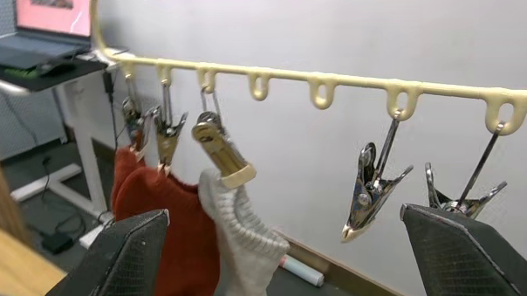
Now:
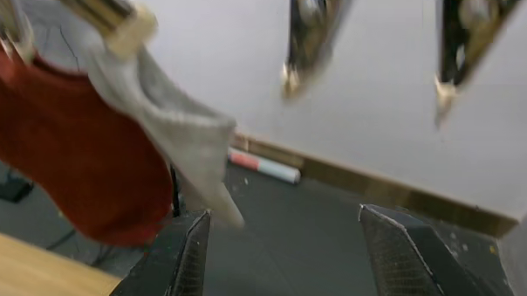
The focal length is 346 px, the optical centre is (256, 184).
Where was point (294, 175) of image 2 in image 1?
[318, 279]
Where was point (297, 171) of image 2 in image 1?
[321, 275]
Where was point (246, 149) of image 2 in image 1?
hidden
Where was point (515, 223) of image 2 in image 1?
out of view
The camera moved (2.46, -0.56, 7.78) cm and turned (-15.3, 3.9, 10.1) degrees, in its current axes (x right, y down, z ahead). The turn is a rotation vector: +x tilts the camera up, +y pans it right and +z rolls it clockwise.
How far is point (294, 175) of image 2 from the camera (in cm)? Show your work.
In image 1: (318, 279)
Lens distortion: small
Without the rotation = (318, 279) rotated by (15.3, -3.9, -10.1) degrees = (299, 175)
Disparity in x = 299 − 294 = 5 px, too small to triangulate
Depth by eye ≈ 111.9 cm
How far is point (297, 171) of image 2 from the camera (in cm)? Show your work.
In image 1: (321, 275)
Lens distortion: small
Without the rotation = (321, 275) rotated by (15.3, -3.9, -10.1) degrees = (302, 170)
Disparity in x = 302 − 297 = 5 px, too small to triangulate
Depth by eye ≈ 112.6 cm
